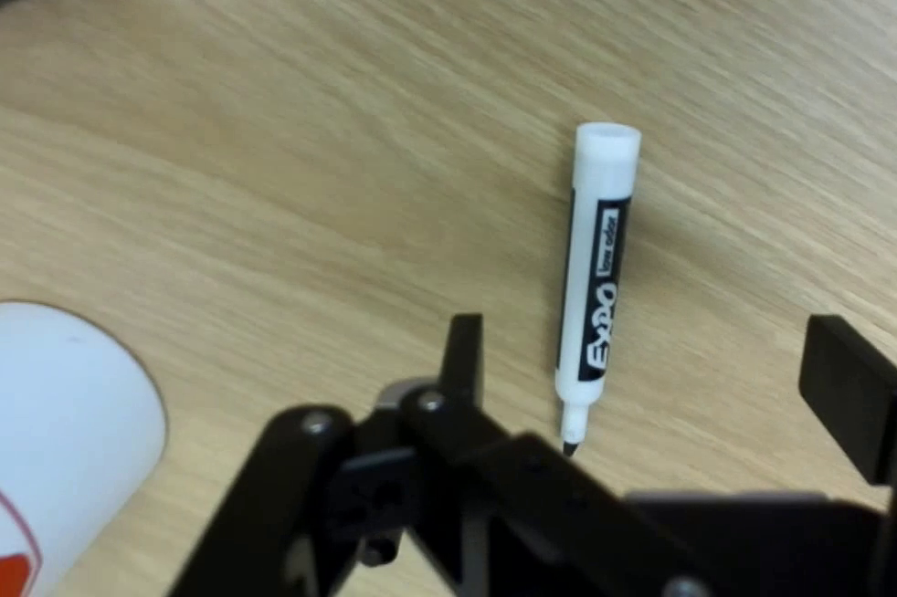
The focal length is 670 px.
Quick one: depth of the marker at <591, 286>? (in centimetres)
Approximately 20.7 cm.
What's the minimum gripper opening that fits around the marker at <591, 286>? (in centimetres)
It measures about 1.7 cm.
